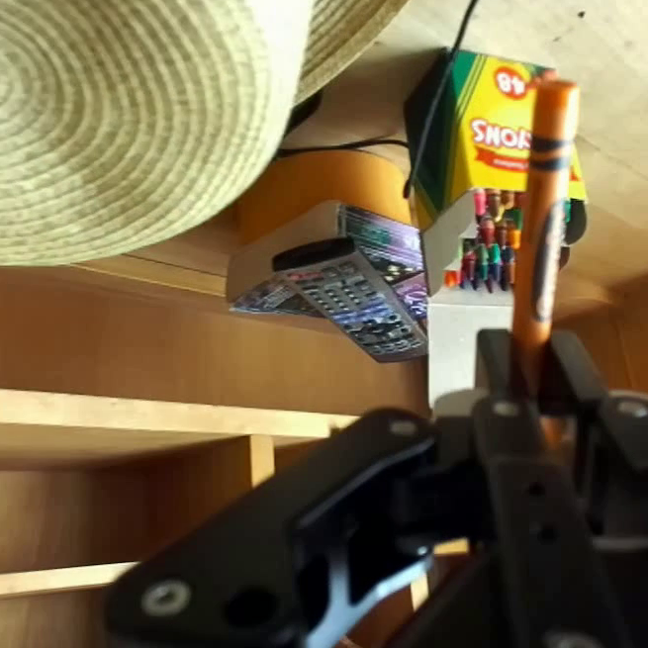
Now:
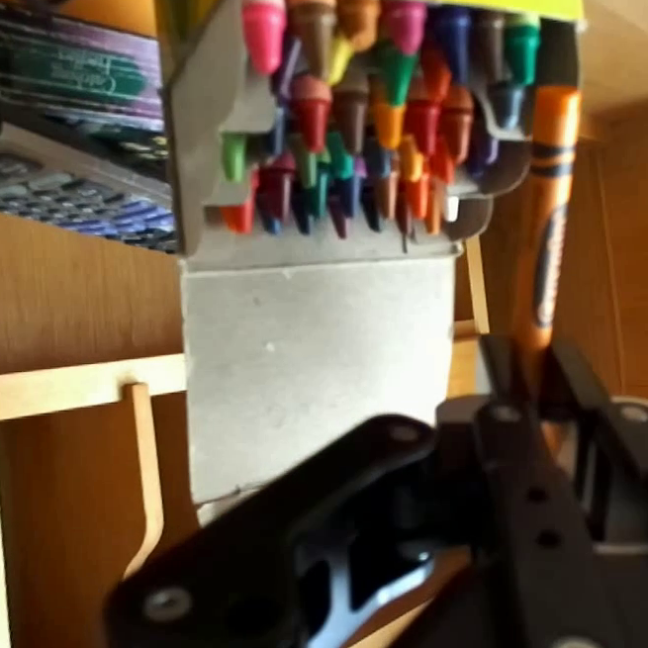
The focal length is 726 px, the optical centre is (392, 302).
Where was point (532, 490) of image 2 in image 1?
on the gripper
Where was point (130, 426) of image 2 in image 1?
hidden
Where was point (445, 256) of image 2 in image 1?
hidden
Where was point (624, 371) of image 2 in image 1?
out of view
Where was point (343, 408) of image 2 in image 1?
hidden
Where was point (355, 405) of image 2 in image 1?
hidden
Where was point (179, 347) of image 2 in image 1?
hidden
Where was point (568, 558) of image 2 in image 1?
on the gripper
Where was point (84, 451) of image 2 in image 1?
hidden
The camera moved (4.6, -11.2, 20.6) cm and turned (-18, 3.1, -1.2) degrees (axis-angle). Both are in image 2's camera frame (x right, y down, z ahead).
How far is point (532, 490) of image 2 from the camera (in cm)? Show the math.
Same point in image 1: it moves with the camera, so can't triangulate
Depth ≈ 9.9 cm
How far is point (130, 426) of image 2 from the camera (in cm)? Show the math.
Same point in image 1: hidden, so can't triangulate
Depth ≈ 31.6 cm
